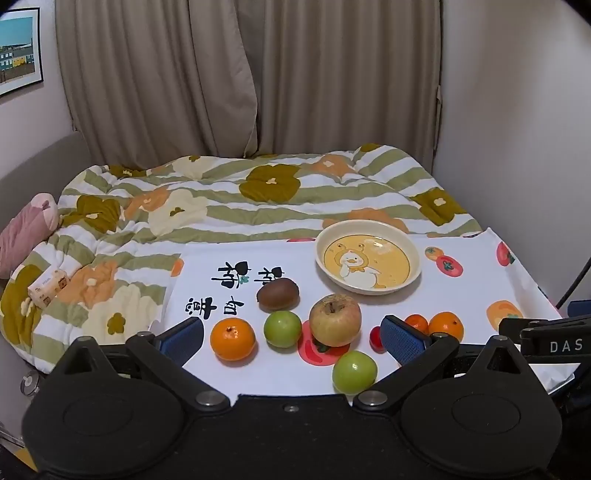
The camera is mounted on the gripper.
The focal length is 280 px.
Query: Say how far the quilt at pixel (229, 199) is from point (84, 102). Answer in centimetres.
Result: Point (84, 102) lies at a distance from the quilt at pixel (229, 199) of about 120.6 centimetres.
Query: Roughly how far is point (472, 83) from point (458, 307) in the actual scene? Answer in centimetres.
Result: The vector from point (472, 83) to point (458, 307) has a length of 116.9 centimetres.
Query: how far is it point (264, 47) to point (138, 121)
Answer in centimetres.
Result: The estimated distance from point (138, 121) to point (264, 47) is 81.9 centimetres.
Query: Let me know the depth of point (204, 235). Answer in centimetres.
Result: The range from the camera to point (204, 235) is 90.3 centimetres.
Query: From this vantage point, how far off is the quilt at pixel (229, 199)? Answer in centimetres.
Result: In camera coordinates, the quilt at pixel (229, 199) has a depth of 104.7 centimetres.
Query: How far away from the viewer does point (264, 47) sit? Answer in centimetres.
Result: The camera is separated from point (264, 47) by 102.8 centimetres.
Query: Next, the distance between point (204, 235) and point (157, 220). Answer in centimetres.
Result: The distance from point (204, 235) to point (157, 220) is 25.3 centimetres.
